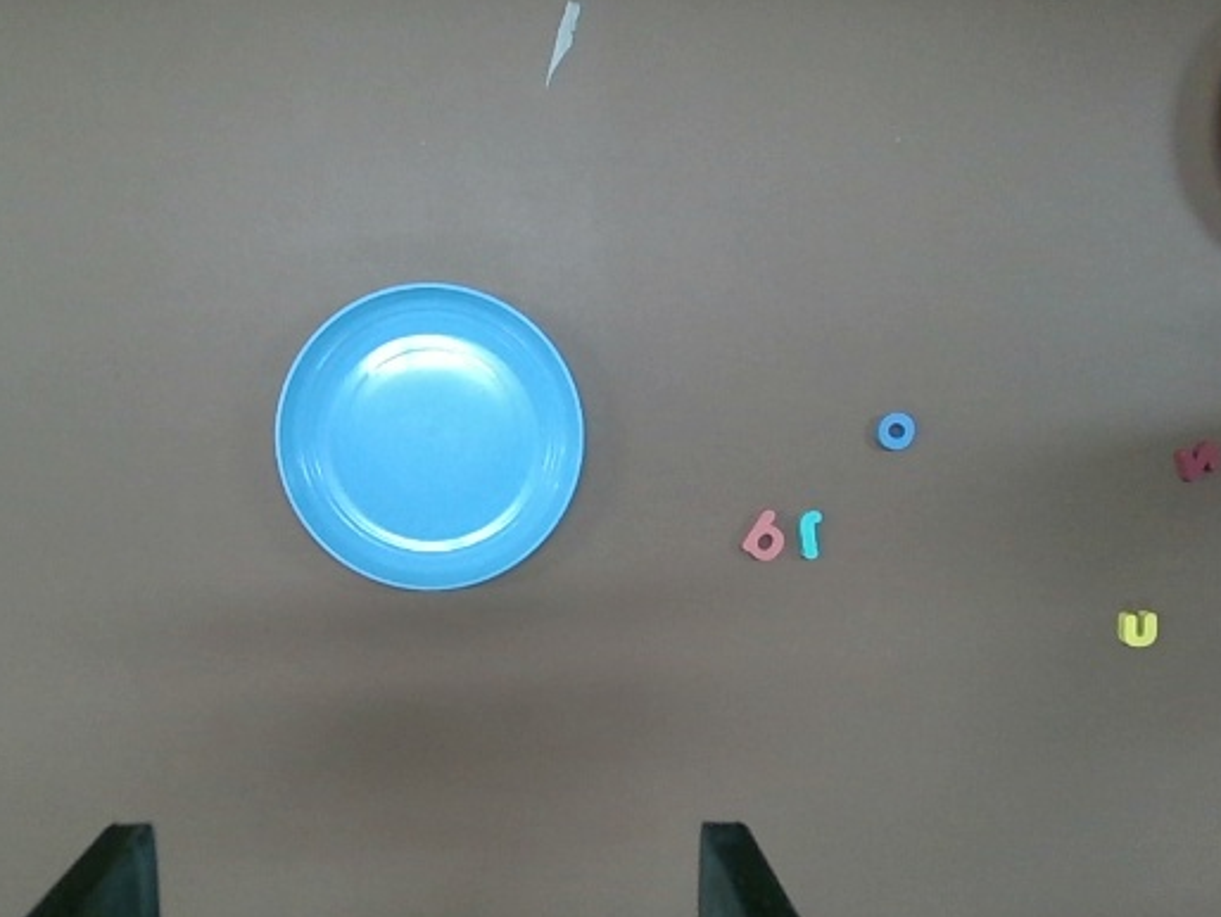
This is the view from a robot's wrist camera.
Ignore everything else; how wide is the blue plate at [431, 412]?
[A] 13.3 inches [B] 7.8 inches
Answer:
B
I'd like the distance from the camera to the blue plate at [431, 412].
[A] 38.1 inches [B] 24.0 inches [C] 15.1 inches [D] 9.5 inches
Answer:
B
